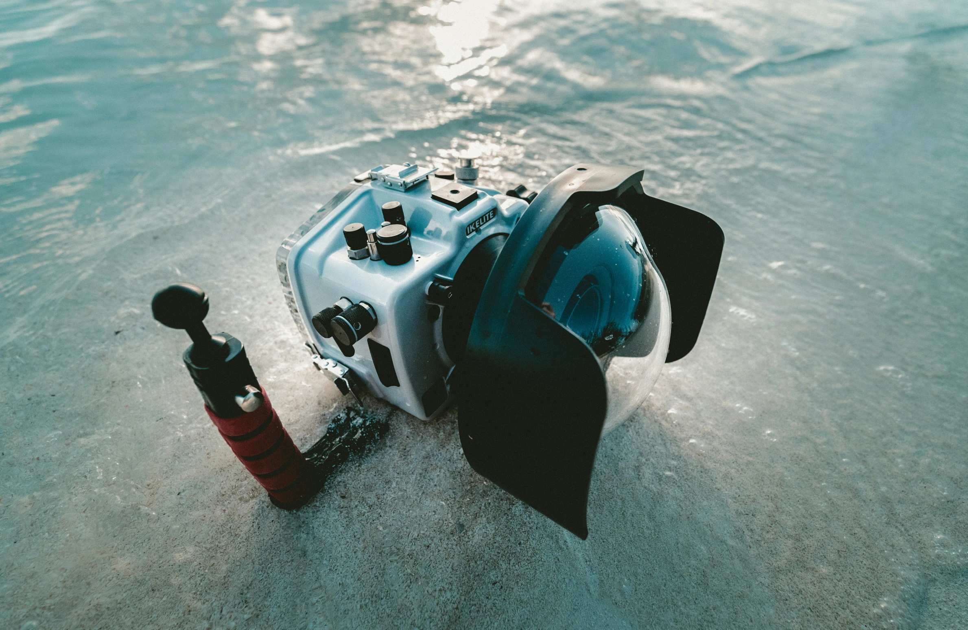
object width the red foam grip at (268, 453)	37 mm
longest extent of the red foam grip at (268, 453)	95 mm
